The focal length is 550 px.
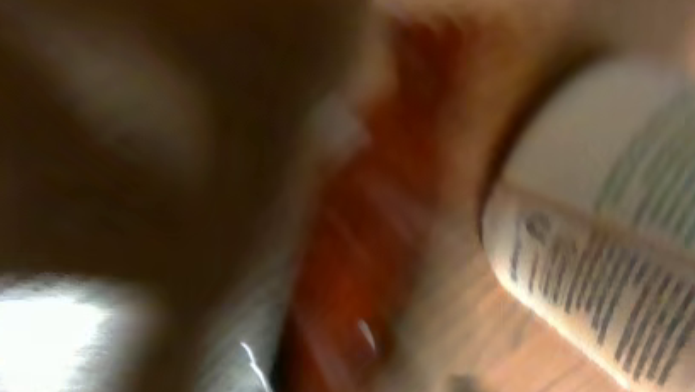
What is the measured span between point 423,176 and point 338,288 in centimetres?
2.9

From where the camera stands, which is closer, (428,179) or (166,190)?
(166,190)

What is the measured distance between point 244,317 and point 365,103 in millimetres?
47

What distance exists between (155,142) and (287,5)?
28 millimetres

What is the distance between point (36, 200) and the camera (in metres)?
0.08

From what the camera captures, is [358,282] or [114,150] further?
[358,282]

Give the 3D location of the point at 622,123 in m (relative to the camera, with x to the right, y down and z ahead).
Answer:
(0.052, -0.014, 0.105)

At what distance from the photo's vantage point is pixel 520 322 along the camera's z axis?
17.7cm

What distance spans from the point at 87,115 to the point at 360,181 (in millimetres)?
48

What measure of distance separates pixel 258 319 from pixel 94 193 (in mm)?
42

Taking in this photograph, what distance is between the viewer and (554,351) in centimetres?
20.6

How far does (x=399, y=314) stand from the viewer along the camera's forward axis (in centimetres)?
13.3

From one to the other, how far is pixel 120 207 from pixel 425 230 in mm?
65

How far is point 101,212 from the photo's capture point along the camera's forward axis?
8.1 cm

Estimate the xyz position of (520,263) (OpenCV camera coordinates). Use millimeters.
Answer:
(37, 15, 118)

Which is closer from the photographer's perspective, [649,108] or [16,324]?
[16,324]

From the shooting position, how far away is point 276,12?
82 mm

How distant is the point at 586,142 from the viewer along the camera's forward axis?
0.11 m

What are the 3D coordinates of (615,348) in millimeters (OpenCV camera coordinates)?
(50, 29, 101)

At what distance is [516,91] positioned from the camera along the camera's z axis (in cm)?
11.6

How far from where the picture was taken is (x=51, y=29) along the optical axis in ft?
0.23
